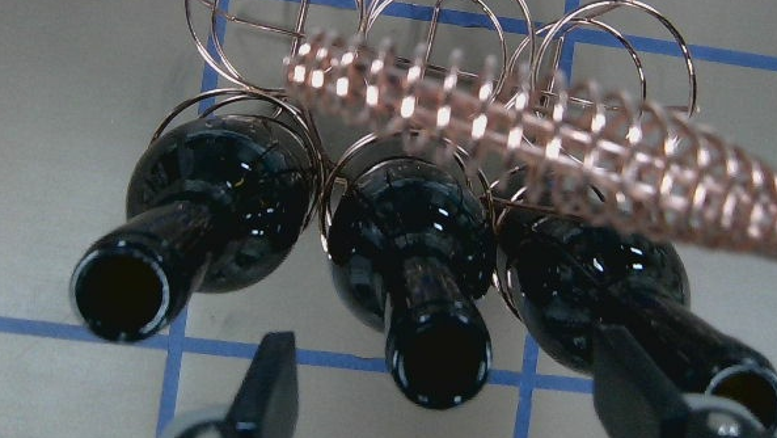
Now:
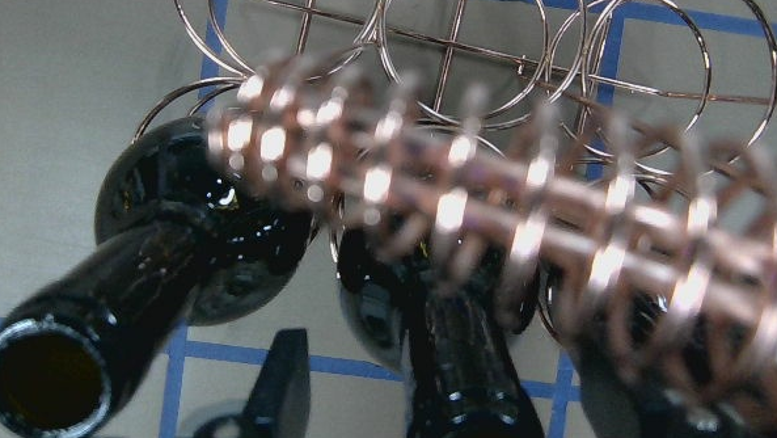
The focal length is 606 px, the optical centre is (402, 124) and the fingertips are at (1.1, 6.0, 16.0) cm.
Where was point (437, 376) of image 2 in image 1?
[408, 297]
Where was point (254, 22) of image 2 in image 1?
[249, 46]
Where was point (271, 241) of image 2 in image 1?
[274, 221]
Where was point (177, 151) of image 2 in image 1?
[193, 146]
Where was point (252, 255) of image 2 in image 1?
[259, 230]
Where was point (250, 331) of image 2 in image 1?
[243, 327]
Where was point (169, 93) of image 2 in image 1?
[178, 105]
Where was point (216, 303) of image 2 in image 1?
[225, 272]
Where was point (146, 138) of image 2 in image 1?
[164, 138]
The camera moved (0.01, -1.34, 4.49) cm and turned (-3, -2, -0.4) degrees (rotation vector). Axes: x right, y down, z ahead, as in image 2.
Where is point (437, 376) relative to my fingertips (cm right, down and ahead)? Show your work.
Same point in image 1: (408, 297)
Lens distortion: small
Corrected for the turn = (408, 297) rotated by (3, 2, 0.4) degrees = (428, 263)
Shift in y = 263 - 376 = -113 px
Pixels from centre = 263 - 124 = 139 px
Depth = (focal length * move down - pixels from centre * move ahead) / shift = (606 * (-1.34) - 139 * 4.49) / (-113) = (-812.04 - 624.11) / (-113) = -1436.15 / (-113) = 12.7 cm
Right of the camera = (x - centre x) * depth / focal length = (437 - 402) * 12.7 / 606 = 0.7 cm
Down from the camera = (y - centre y) * depth / focal length = (376 - 124) * 12.7 / 606 = 5.3 cm
From the fingertips = (right, down, depth) - fingertips = (0.7, 5.3, 12.7) - (1.1, 6.0, 16.0) = (-0.4, -0.7, -3.3) cm
Between the fingers? maybe
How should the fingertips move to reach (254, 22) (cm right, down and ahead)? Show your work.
Same point in image 1: (249, 46)
Lens distortion: small
Corrected for the turn = (249, 46) rotated by (3, 2, 0.4) degrees = (271, 13)
Shift in x = 271 - 254 = 17 px
Pixels from centre = 271 - 402 = -131 px
Depth = (focal length * move right - pixels from centre * move ahead) / shift = (606 * 0.01 - (-131) * 4.49) / 17 = (6.06 - (-588.19)) / 17 = 594.25 / 17 = 35.0 cm
Right of the camera = (x - centre x) * depth / focal length = (254 - 402) * 35.0 / 606 = -8.5 cm
Down from the camera = (y - centre y) * depth / focal length = (22 - 124) * 35.0 / 606 = -5.9 cm
From the fingertips = (right, down, depth) - fingertips = (-8.5, -5.9, 35.0) - (1.1, 6.0, 16.0) = (-9.6, -11.9, 19.0) cm
Between the fingers? no
